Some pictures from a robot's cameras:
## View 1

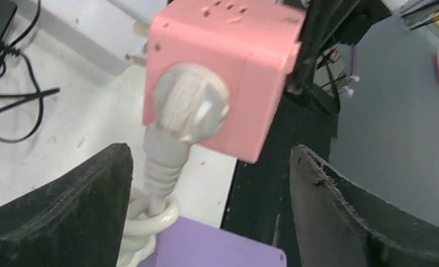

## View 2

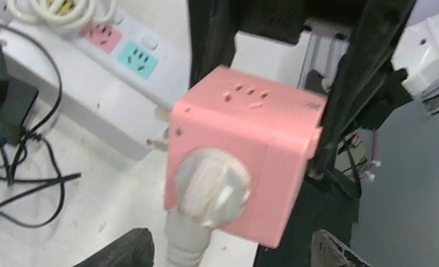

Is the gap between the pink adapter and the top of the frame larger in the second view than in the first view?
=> Yes.
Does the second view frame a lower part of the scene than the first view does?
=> No.
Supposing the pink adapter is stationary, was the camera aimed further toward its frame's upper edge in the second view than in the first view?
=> Yes.
